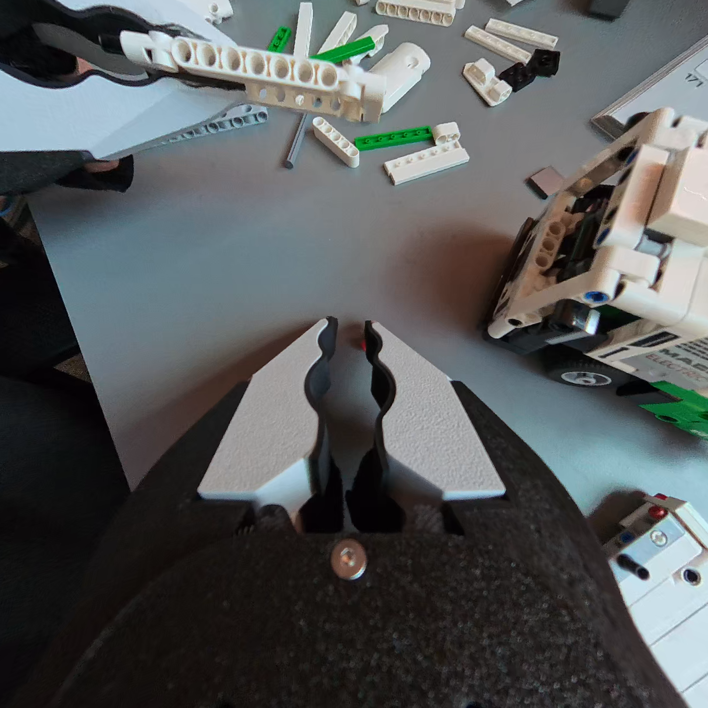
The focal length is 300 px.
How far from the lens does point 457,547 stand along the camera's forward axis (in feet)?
0.17

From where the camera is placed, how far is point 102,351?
0.526 feet

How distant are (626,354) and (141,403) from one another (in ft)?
0.69

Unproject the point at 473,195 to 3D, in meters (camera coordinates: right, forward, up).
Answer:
(0.071, 0.176, 0.094)

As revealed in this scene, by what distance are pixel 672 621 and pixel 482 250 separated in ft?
0.57

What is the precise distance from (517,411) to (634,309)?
0.247ft

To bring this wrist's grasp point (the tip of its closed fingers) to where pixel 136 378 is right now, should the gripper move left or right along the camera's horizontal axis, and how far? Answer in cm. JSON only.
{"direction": "left", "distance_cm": 11.4}

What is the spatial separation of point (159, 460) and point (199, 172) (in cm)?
18.8

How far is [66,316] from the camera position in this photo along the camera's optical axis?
216mm

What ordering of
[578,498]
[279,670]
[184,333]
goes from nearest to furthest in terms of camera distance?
[279,670]
[578,498]
[184,333]

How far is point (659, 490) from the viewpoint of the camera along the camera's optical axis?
0.14m

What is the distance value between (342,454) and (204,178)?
186mm

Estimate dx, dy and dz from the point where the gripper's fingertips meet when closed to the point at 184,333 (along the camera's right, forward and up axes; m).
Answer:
(-0.091, 0.009, -0.004)

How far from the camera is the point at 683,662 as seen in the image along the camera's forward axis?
11.0 centimetres

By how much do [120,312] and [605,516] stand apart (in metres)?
0.26

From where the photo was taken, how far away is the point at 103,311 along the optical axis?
0.544 feet

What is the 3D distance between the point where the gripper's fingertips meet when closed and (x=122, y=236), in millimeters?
150

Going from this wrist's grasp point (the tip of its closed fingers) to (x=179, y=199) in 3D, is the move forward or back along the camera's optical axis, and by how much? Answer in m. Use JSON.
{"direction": "forward", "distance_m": 0.030}

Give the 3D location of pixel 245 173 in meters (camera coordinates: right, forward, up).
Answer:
(-0.068, 0.185, 0.113)

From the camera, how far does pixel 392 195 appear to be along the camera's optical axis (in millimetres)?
178

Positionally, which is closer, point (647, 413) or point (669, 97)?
point (647, 413)

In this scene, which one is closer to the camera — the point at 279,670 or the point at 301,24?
the point at 279,670

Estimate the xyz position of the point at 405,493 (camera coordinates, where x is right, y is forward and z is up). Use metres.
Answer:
(0.012, 0.070, -0.033)

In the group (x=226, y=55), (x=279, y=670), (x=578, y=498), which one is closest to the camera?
(x=279, y=670)

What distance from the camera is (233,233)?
6.89 inches

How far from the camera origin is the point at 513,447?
0.07 m

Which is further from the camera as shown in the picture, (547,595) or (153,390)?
(153,390)
